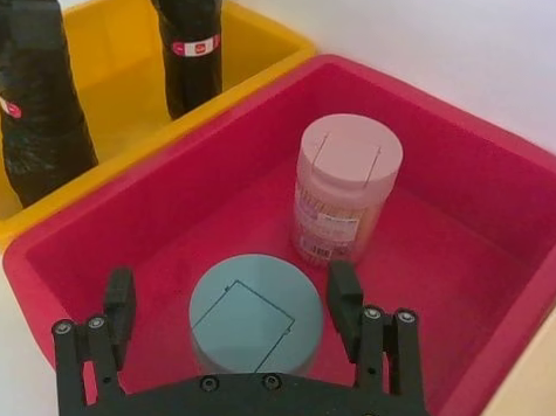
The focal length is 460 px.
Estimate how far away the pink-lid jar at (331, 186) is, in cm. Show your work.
True size ≈ 4.5 cm
Opposite edges: (296, 181), (387, 196)
Size in pixels = √((387 - 296)² + (196 - 181)²) = 92 px
Distance from the camera = focal length × true size / size in pixels = 460 × 4.5 / 92 = 22.5 cm
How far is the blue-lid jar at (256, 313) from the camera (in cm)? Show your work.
True size ≈ 4.7 cm
Opposite edges: (190, 313), (322, 313)
Size in pixels = 322 - 190 = 132 px
Distance from the camera = focal length × true size / size in pixels = 460 × 4.7 / 132 = 16.4 cm
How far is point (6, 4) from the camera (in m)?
0.194
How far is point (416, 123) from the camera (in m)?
0.276
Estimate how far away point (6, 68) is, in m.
0.217
